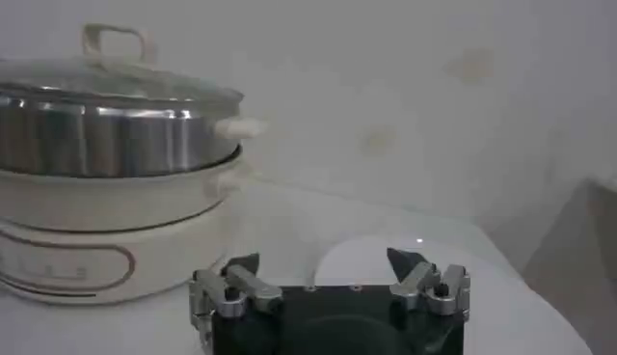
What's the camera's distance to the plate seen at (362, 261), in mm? 469 millimetres
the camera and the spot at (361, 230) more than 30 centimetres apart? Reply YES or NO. YES
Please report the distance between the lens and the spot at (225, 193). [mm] 380 millimetres
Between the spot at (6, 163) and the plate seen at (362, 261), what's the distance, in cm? 41.5 centimetres
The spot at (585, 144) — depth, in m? 0.631 metres
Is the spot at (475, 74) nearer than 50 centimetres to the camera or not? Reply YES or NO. NO
